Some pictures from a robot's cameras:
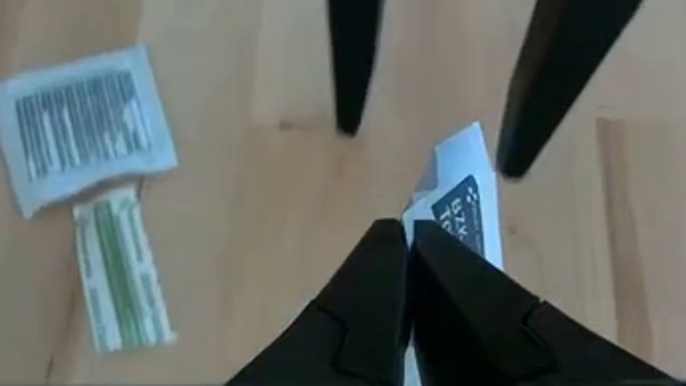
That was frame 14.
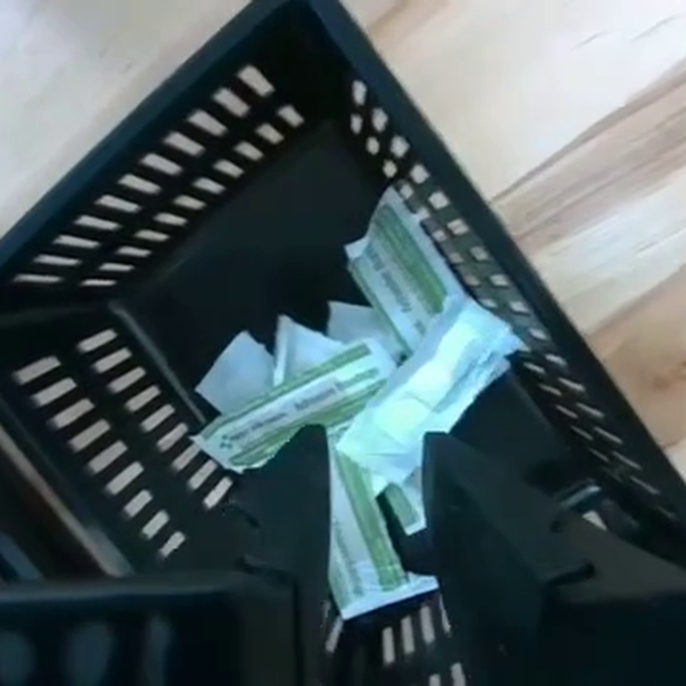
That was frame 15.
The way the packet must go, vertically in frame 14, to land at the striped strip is down.
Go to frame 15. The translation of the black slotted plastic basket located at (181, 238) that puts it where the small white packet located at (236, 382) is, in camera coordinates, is 1.4 centimetres right, 4.1 centimetres down and 0.8 centimetres forward.
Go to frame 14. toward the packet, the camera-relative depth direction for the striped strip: closer
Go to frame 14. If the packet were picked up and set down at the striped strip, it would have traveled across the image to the left.
